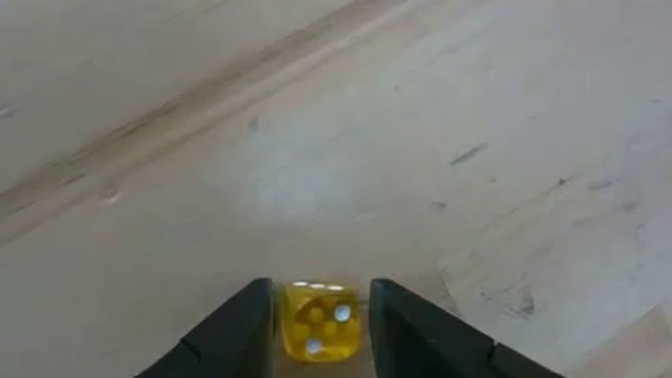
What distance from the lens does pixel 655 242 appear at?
13.3 cm

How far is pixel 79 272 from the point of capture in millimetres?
94

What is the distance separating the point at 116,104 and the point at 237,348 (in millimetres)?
55

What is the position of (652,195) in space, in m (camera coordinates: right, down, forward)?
(0.076, 0.002, 0.132)

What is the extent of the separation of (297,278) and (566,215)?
0.215ft

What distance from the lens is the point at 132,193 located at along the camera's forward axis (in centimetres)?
9.7

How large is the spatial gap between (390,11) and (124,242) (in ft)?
0.239

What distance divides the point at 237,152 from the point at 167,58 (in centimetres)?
2.3

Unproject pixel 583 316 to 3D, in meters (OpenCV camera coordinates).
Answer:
(0.059, 0.031, 0.128)

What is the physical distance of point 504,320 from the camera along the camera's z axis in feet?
0.401

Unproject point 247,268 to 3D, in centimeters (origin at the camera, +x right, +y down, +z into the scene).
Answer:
(-1.9, 1.7, 10.4)

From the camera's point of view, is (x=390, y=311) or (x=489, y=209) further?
(x=489, y=209)

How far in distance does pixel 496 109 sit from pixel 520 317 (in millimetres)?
49

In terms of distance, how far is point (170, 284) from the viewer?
3.93 inches

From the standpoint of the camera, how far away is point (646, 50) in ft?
0.424

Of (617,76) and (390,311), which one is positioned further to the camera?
(617,76)

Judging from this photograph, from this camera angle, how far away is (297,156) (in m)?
0.106

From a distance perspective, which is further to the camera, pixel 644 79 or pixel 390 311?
pixel 644 79

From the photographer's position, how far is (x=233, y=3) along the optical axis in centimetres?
10.1

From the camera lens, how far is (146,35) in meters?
0.096

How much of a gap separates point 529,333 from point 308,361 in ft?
0.187
